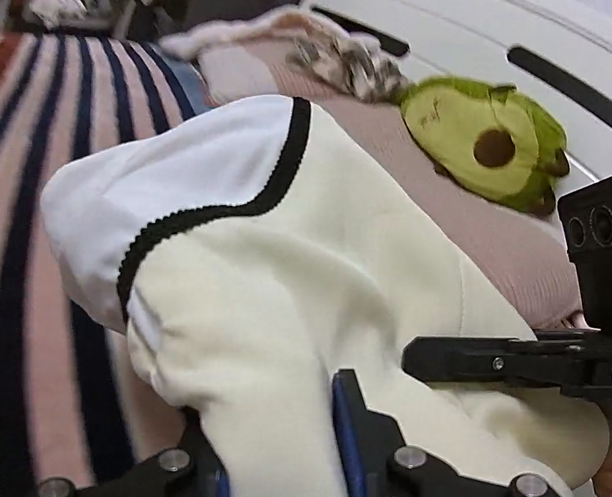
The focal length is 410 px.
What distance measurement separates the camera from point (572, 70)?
27.89 inches

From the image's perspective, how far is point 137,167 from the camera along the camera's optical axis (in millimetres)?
145

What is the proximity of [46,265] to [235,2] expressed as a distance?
4.394 feet

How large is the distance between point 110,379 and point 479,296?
0.819 ft

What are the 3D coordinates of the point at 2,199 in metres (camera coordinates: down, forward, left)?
(-0.061, 0.354, 0.333)

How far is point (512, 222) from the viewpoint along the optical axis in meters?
0.624

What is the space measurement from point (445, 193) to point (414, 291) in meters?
0.563

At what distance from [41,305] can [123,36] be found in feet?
8.071

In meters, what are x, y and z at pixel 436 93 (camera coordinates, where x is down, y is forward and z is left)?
(-0.340, 0.806, -0.284)

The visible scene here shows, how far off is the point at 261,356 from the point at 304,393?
0.015 m

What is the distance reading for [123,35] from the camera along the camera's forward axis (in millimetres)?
2101

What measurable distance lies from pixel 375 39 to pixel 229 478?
122.0 cm

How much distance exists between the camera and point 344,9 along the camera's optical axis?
1236 millimetres

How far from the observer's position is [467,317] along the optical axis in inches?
6.85

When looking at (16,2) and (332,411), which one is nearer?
(332,411)

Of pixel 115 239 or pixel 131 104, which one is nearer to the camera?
pixel 115 239

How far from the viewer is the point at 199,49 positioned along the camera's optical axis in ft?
3.369

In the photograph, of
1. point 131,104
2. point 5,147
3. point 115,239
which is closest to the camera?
point 115,239

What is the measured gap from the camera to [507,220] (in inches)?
24.74

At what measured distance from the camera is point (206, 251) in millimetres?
125

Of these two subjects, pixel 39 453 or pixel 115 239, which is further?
pixel 39 453

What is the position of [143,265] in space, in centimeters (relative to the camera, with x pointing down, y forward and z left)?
(0.5, 12.1, 5.1)

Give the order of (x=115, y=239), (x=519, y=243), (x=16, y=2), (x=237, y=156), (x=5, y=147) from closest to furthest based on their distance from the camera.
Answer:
(x=115, y=239)
(x=237, y=156)
(x=5, y=147)
(x=519, y=243)
(x=16, y=2)
